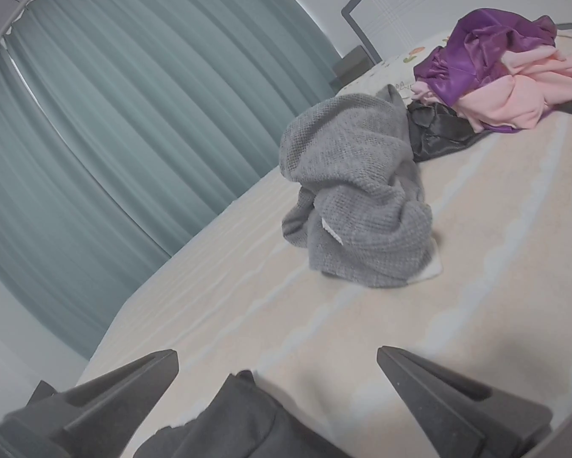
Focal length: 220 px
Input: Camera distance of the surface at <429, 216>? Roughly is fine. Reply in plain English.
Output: Looks like 12 cm.
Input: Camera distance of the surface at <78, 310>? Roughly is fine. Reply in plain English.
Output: 131 cm or so.
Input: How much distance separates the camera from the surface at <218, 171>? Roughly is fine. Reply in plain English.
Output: Estimated at 128 cm.
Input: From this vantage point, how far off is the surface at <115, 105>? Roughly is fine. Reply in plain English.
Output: About 102 cm from the camera.
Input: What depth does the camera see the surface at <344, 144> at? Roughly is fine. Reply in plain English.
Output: The surface at <344, 144> sits about 18 cm away.
